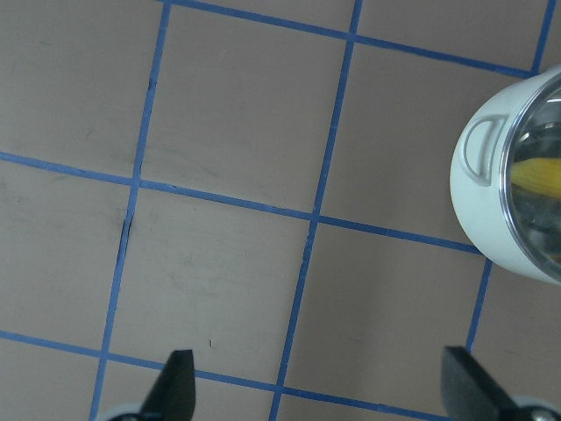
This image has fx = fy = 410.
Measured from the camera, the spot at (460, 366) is 13 centimeters away.
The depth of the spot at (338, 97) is 52 centimeters.
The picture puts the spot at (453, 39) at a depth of 52 centimeters.
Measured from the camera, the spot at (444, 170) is 53 centimeters away.
